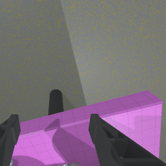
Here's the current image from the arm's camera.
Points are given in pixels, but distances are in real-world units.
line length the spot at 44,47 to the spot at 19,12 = 8.9 inches
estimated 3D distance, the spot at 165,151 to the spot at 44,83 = 51.3 inches
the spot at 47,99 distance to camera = 36.3 inches
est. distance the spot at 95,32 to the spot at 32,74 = 18.2 inches
